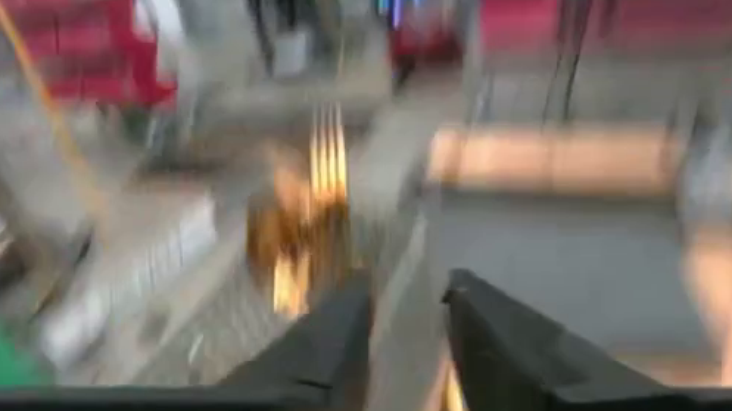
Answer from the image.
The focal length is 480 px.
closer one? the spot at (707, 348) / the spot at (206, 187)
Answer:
the spot at (707, 348)
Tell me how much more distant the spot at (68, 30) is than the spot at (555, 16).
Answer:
0.85 m
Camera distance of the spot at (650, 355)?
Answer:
0.33 m
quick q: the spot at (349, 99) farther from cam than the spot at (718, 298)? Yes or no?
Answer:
yes
